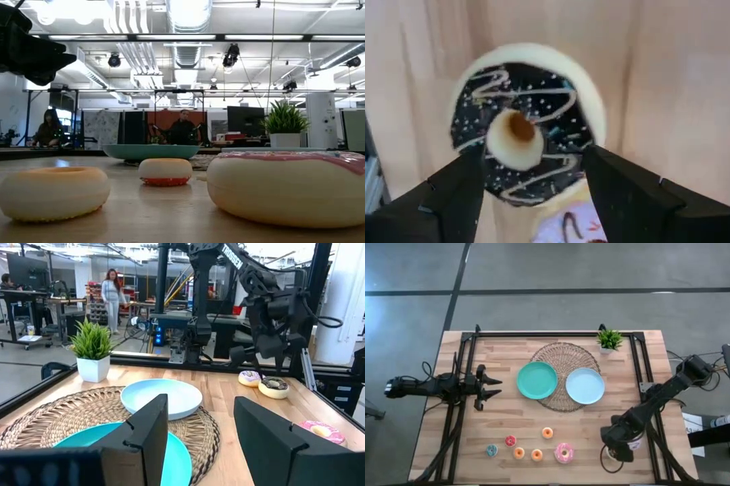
Q: gripper-frame offset to the chocolate-brown donut at (521, 132)? Answer in a sentence.
A: Using the gripper's own axes, the move from the fingertips to the chocolate-brown donut at (521, 132) is 0.3 in to the left, 0.2 in up and 0.6 in forward.
